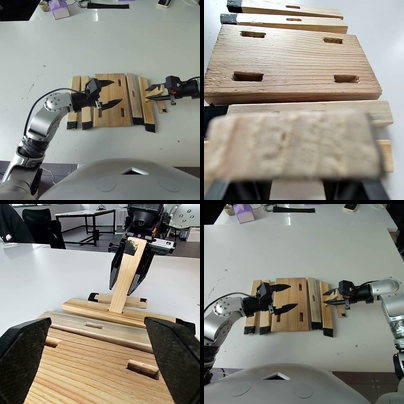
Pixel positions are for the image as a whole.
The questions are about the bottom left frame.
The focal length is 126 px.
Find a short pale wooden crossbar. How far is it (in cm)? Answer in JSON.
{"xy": [123, 279], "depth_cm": 20.2}
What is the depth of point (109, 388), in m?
0.137
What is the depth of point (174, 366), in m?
0.061
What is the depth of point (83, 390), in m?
0.137
